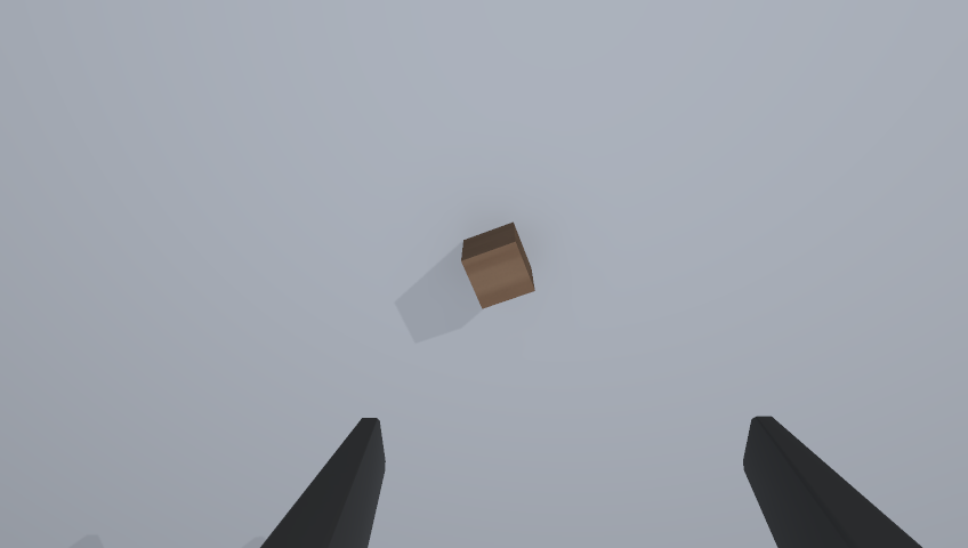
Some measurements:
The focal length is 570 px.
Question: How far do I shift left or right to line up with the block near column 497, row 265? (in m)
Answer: About 0.016 m to the left.

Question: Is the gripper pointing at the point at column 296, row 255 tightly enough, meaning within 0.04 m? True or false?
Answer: False.

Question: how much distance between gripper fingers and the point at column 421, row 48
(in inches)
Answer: 5.7 in.

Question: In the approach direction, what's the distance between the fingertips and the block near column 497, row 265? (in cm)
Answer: That'd be 9.6 cm.

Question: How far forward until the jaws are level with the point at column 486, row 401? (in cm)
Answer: I'd say 11.6 cm.

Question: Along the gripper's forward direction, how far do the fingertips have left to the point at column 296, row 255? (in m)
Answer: That'd be 0.115 m.

